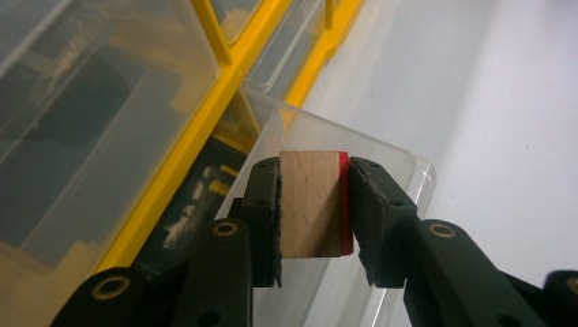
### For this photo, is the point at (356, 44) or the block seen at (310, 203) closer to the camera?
The block seen at (310, 203).

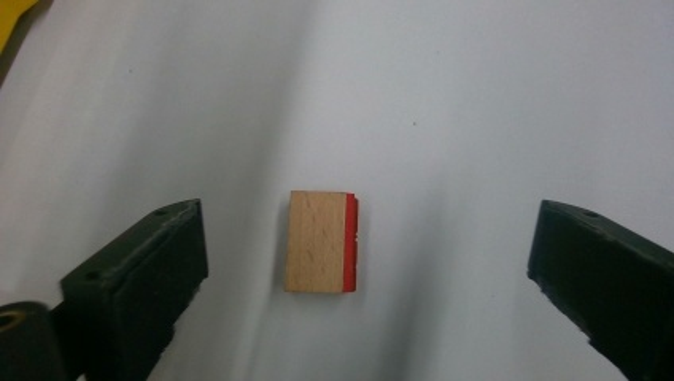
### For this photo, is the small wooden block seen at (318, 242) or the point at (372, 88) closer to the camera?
The small wooden block seen at (318, 242).

